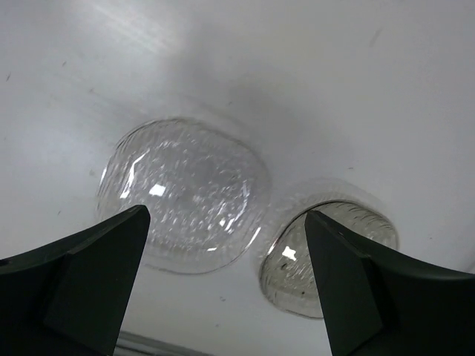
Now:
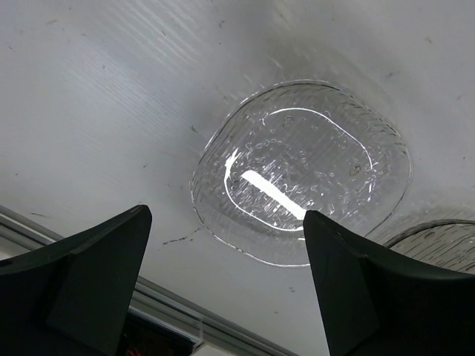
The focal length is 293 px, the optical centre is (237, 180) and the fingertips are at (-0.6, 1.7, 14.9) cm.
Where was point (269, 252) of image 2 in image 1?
[174, 263]
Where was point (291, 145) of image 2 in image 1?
[171, 169]
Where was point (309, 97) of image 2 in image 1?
[173, 130]
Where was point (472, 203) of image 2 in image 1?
[336, 186]
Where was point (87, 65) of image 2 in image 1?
out of view
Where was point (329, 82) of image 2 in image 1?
[184, 117]
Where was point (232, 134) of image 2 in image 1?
[119, 168]
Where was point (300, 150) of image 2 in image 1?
[180, 171]
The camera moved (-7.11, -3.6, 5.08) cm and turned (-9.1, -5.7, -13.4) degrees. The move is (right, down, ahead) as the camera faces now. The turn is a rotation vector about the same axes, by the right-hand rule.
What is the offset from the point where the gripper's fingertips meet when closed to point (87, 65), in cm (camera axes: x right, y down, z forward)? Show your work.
Match in image 1: out of view, so can't triangulate
Depth by eye ~ 18.2 cm
Right of the camera ~ -9.4 cm
Down from the camera ~ -7.3 cm
From the fingertips = (right, down, depth) - fingertips = (-9.4, -7.3, 18.2) - (-0.6, 1.7, 14.9) = (-8.8, -9.0, 3.3) cm
Is that point where the fingertips would close? no
